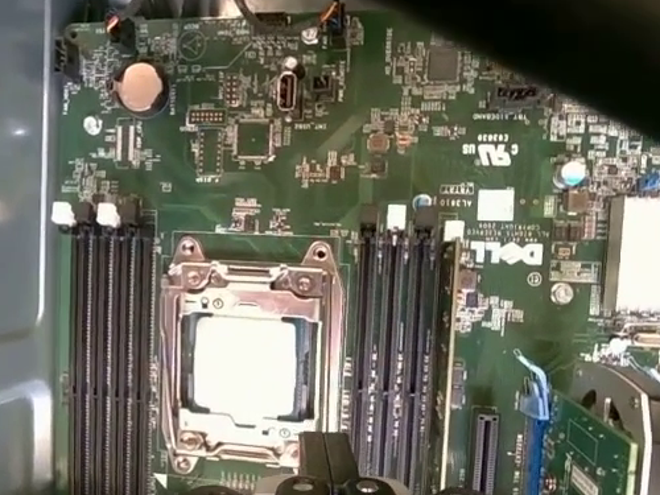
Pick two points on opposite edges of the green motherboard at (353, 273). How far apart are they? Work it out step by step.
Physical size ≈ 22.4 cm
Opposite edges: (59, 253), (607, 292)
Size in the image = √((607 − 59)² + (292 − 253)²) = 549 px
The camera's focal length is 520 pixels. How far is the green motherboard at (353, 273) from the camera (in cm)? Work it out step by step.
Distance from the camera = focal length × physical size ÷ size in the image = 520 × 22.4 ÷ 549 = 21.2 cm
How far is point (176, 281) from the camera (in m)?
0.221
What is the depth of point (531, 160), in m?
0.195
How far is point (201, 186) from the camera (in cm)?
21.9
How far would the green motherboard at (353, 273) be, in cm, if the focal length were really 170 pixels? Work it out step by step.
Distance from the camera = focal length × physical size ÷ size in the image = 170 × 22.4 ÷ 549 = 6.9 cm
